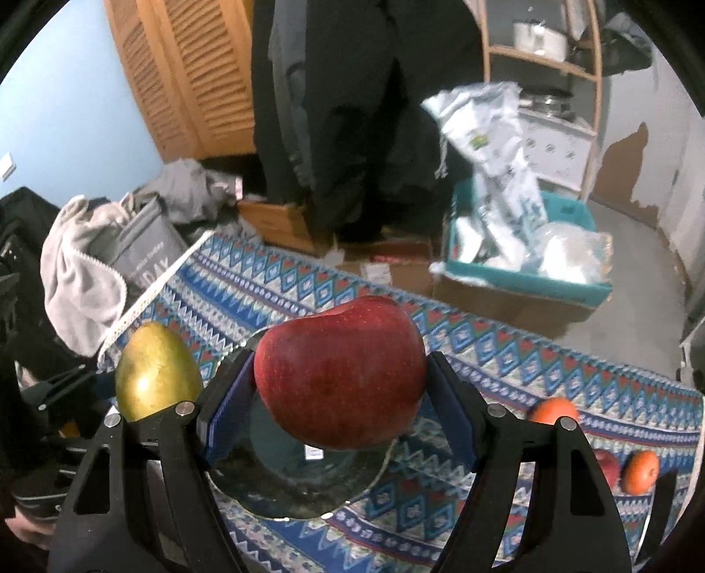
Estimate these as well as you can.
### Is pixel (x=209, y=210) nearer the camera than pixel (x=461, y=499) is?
No.

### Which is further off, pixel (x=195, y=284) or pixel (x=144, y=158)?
pixel (x=144, y=158)

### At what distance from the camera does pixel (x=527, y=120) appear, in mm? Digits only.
411

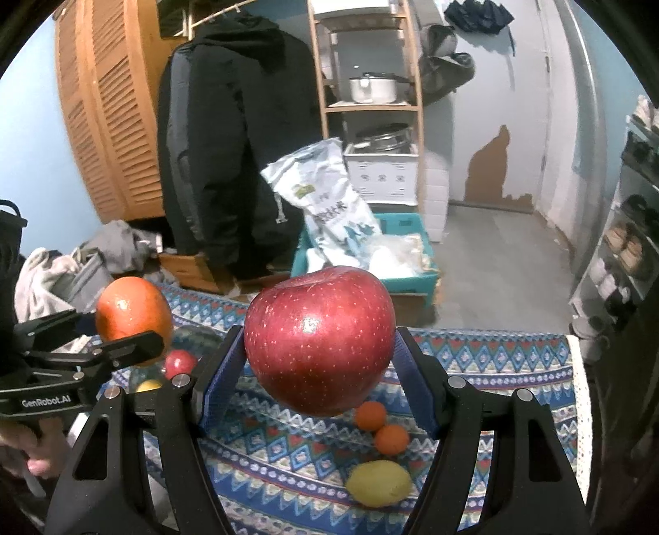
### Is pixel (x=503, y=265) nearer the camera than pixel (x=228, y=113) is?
No.

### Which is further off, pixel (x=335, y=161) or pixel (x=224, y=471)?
pixel (x=335, y=161)

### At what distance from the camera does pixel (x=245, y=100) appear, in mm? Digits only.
540

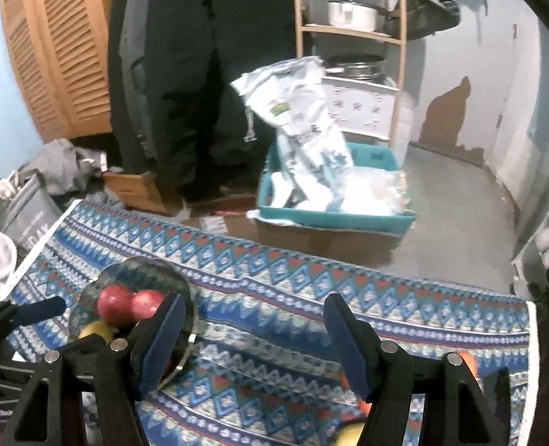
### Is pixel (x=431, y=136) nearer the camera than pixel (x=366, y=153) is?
No.

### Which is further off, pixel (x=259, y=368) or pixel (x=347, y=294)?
pixel (x=347, y=294)

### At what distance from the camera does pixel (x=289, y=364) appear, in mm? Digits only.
287

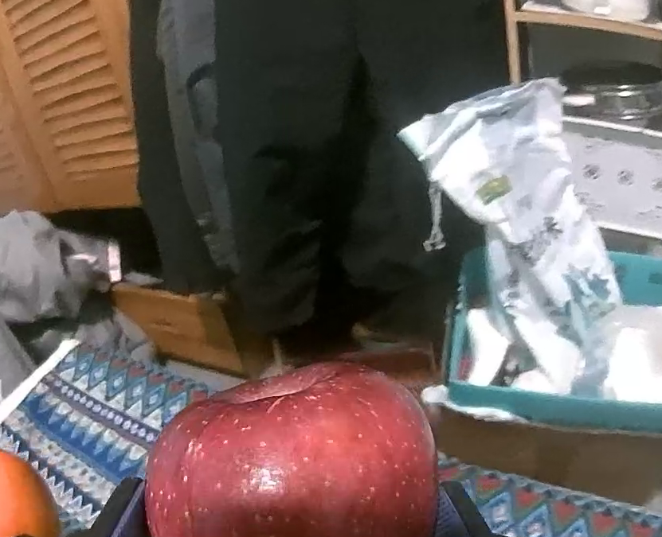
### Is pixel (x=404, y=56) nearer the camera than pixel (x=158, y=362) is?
Yes.

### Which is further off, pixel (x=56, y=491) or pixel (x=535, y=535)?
pixel (x=56, y=491)

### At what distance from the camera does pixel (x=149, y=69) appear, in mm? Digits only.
610

